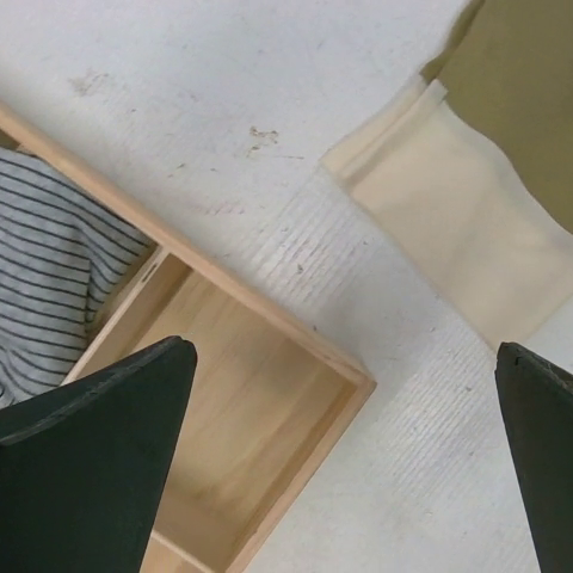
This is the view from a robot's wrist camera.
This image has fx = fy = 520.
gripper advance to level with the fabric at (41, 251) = 3.0 inches
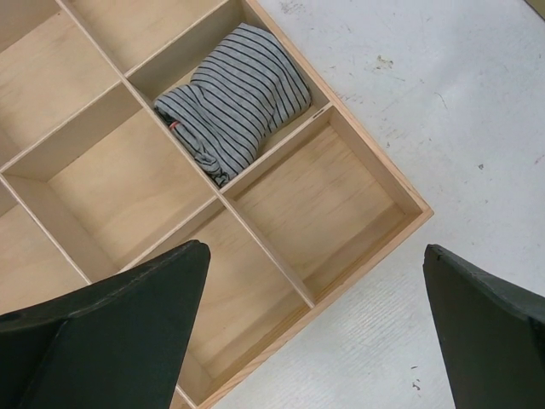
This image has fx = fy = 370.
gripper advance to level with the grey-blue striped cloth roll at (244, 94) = 6.1 inches
